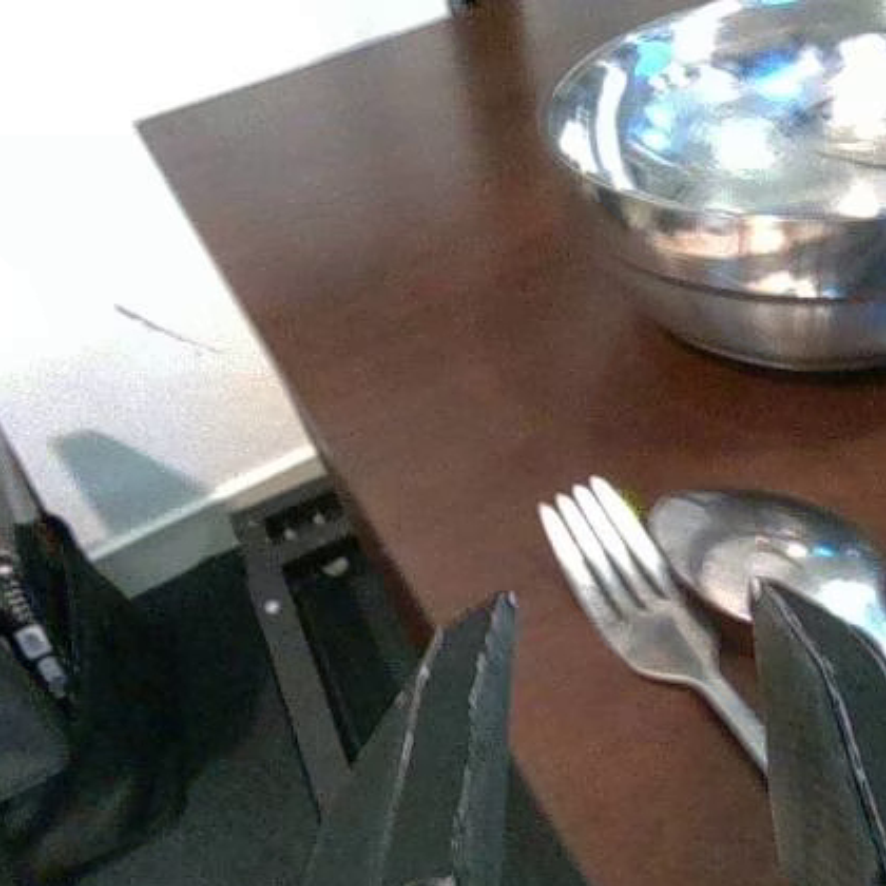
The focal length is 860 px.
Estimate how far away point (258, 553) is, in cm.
94.8
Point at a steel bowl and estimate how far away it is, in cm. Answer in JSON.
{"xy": [827, 184], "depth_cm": 27.2}
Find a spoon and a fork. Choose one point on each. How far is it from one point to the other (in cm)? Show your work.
Spoon: at (724, 538), depth ≈ 20.6 cm
Fork: at (629, 595), depth ≈ 20.7 cm
Offset in the image plane ≈ 2.7 cm
Depth offset = 20.7 - 20.6 = 0.1 cm
Straight-line distance = √(offset in the image plane² + depth offset²) = √(2.7² + 0.1²) = 2.7 cm
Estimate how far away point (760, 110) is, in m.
0.284
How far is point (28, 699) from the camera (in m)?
0.696
